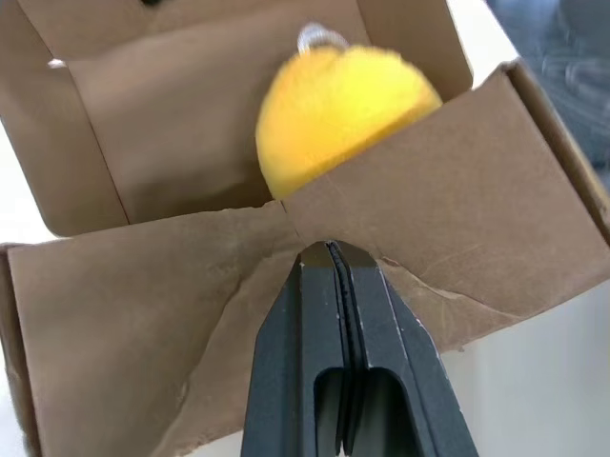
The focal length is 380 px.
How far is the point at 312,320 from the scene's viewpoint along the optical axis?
0.064 m

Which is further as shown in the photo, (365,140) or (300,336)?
(365,140)

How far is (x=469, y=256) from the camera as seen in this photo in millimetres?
102

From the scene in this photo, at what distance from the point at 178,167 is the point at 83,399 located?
133 millimetres

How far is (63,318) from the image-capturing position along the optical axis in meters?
0.093

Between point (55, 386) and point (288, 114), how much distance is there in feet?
0.344

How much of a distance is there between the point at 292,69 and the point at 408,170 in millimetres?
70

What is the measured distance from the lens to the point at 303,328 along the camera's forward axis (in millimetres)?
62

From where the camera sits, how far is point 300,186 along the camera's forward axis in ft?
0.388

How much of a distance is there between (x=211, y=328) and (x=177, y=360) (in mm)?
11

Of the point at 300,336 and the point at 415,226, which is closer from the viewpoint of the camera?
the point at 300,336

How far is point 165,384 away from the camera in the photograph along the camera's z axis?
9.3 centimetres

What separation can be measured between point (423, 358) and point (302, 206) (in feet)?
0.189

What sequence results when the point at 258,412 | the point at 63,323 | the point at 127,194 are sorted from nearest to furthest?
1. the point at 258,412
2. the point at 63,323
3. the point at 127,194

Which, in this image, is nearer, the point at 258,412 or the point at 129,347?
the point at 258,412

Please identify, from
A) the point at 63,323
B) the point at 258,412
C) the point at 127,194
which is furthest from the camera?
the point at 127,194

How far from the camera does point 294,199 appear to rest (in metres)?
0.110

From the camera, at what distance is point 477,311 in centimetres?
10.2

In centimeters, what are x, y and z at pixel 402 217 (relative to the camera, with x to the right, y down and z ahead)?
(2.7, -0.3, 10.4)

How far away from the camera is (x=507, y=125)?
105 millimetres

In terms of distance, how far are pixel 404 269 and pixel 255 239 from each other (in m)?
0.043

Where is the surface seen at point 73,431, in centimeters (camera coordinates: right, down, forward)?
(-5.5, 4.9, 8.9)

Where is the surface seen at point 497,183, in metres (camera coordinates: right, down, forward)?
(0.054, -0.013, 0.105)
